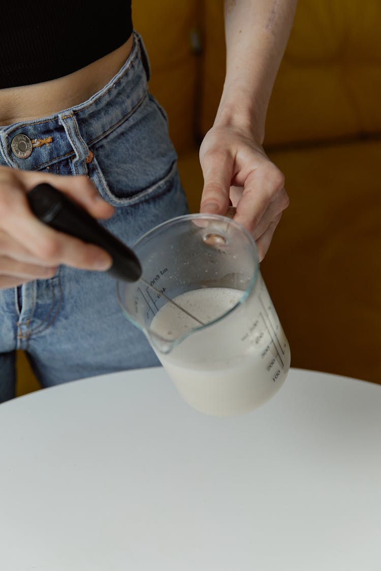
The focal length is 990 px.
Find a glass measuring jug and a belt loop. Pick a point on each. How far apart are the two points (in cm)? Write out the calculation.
Glass measuring jug: at (219, 310), depth ~ 75.2 cm
Belt loop: at (76, 144), depth ~ 81.6 cm
Gap in the image plane ~ 17.8 cm
Depth gap = 81.6 - 75.2 = 6.4 cm
Straight-line distance = sqrt(gap in the image plane**2 + depth gap**2) = sqrt(17.8**2 + 6.4**2) = 18.9 cm
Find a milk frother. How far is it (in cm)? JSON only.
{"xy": [88, 232], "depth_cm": 61.6}
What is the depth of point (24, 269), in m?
0.68
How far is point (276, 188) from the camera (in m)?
0.80
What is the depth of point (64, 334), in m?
0.94
